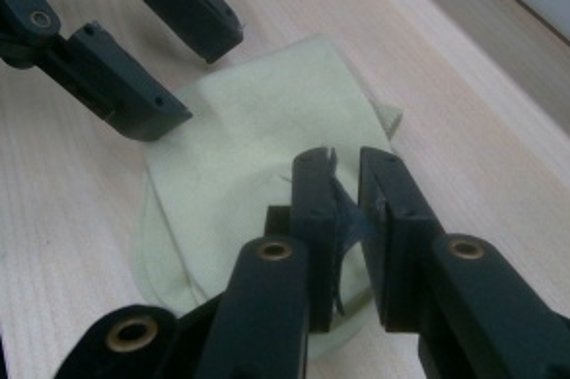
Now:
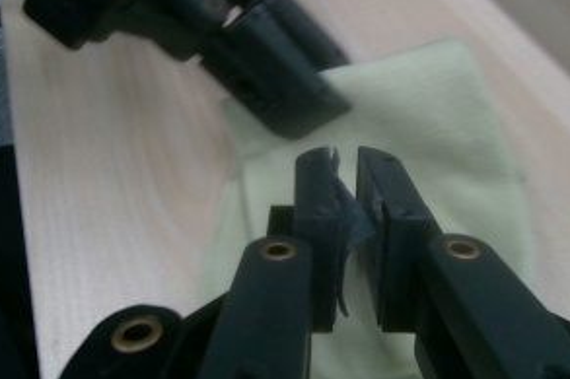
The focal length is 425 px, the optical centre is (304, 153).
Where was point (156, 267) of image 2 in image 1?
[96, 192]
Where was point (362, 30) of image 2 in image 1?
out of view
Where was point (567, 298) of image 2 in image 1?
[438, 193]
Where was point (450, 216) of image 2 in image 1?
[344, 134]
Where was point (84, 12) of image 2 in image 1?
moved
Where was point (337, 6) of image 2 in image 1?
out of view
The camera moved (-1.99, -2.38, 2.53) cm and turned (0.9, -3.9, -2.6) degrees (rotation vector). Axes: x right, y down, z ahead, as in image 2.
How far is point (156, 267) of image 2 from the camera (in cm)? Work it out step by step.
Match in image 1: (96, 192)
Lens distortion: small
Without the rotation = (96, 192) rotated by (-0.9, 3.9, 2.6) degrees = (129, 189)
Disparity in y = 189 - 267 = -78 px
Pixels from centre = 189 - 153 = 36 px
Depth = (focal length * move down - pixels from centre * move ahead) / disparity = (425 * (-2.38) - 36 * 2.53) / (-78) = (-1011.5 - 91.08) / (-78) = -1102.58 / (-78) = 14.1 cm
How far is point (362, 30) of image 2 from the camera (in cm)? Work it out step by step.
Match in image 1: out of view, so can't triangulate
Depth ~ 18.4 cm
